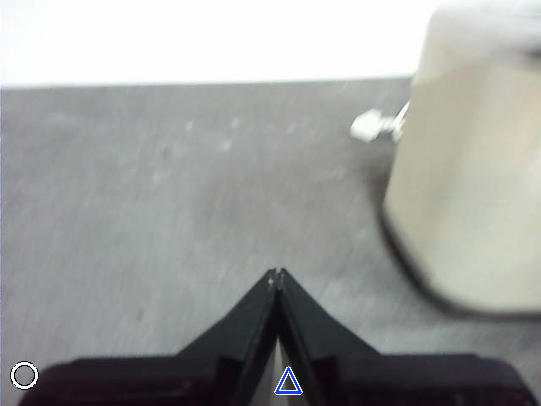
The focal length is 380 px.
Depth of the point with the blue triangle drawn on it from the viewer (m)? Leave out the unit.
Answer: 0.107
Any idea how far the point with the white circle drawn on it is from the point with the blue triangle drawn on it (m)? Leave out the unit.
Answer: 0.207
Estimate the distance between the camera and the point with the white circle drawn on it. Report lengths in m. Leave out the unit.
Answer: 0.231
